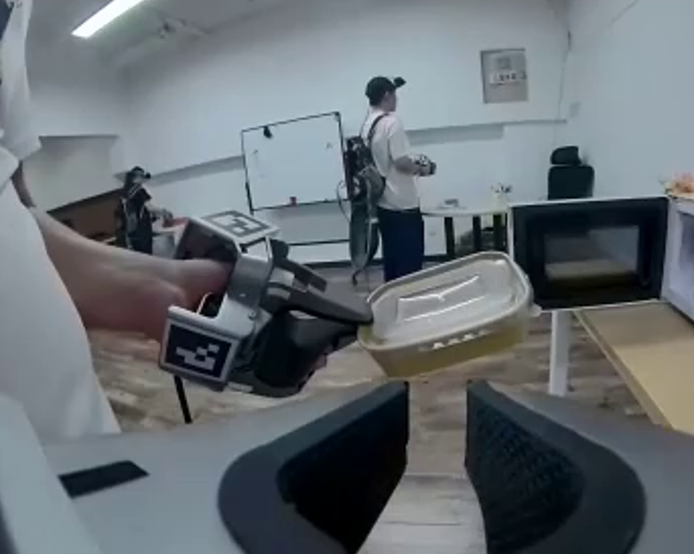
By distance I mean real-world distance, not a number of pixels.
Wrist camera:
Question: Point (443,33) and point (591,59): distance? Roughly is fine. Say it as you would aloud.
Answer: One hundred forty-two centimetres

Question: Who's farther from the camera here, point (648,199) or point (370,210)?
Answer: Point (370,210)

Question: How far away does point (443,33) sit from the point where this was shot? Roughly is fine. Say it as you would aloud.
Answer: Two hundred twenty-six centimetres

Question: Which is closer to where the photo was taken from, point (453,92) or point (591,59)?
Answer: Point (591,59)

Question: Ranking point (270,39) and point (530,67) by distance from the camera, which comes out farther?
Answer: Point (270,39)

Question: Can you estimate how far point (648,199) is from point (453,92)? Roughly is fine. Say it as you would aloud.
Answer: Two hundred sixty-three centimetres

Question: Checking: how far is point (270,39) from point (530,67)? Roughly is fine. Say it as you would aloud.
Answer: Two hundred seventy-two centimetres

